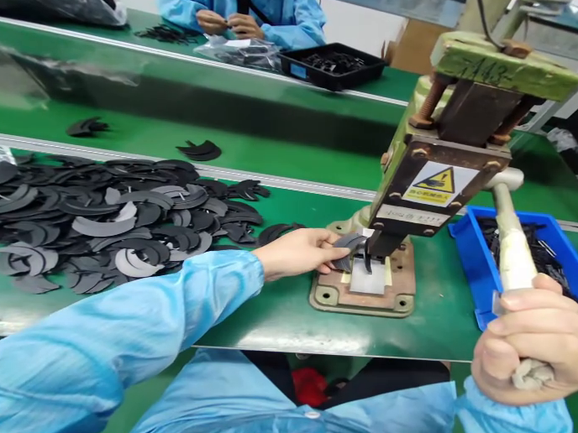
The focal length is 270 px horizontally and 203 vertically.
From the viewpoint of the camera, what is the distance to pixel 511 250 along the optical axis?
0.19m

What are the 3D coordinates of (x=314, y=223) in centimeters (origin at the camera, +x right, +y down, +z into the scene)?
(5.2, 1.8, 54.3)

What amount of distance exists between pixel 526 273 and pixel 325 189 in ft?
1.50

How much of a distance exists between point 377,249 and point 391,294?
0.361 feet

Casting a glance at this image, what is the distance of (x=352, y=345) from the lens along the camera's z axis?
0.35 m

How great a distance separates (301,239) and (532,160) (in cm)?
112.4

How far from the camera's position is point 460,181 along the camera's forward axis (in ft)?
0.66

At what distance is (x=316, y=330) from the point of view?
1.209ft

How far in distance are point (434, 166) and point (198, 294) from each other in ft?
0.88

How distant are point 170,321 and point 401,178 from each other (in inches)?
10.55

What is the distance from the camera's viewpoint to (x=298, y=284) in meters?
0.43

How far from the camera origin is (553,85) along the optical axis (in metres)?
0.14

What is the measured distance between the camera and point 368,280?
368 mm

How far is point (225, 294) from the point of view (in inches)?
11.84

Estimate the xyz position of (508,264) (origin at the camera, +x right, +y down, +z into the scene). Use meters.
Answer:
(0.185, 0.052, 0.186)

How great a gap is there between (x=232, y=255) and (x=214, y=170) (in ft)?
1.29

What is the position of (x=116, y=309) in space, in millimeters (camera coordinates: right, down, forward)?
(-144, 110, 266)

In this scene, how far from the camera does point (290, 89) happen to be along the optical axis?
3.170 feet
